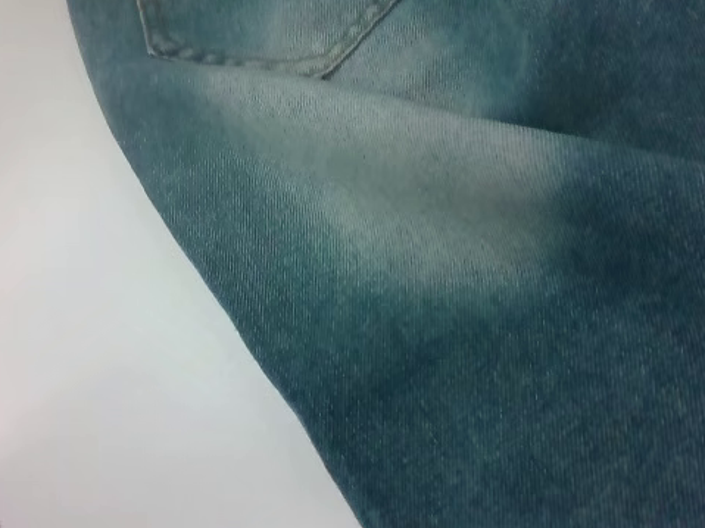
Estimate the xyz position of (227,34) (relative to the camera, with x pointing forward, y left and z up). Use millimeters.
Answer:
(332, 46, 85)

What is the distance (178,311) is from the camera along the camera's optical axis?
0.278 meters

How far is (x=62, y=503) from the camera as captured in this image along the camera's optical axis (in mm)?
263

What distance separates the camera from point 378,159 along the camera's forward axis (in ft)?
0.867

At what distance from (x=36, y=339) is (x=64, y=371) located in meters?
0.019

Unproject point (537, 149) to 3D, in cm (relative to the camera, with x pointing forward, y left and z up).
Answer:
(24.5, -5.0, 3.1)

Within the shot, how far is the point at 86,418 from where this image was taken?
273 mm

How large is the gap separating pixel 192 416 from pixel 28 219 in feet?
0.371

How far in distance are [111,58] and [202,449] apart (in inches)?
6.58

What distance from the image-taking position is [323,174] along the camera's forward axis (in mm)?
271

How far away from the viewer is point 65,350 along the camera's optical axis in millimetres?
289

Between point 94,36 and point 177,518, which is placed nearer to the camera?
point 177,518

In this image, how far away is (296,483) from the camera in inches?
9.36

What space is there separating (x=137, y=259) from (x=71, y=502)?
8.0 cm

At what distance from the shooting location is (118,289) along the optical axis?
11.48 inches

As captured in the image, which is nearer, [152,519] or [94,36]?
[152,519]

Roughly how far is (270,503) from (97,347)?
84 mm

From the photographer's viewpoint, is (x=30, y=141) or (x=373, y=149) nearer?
(x=373, y=149)

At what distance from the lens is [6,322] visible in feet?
0.999

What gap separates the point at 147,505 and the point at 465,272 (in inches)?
4.39

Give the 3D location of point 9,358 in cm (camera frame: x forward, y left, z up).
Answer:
(29.7, 11.5, -3.2)
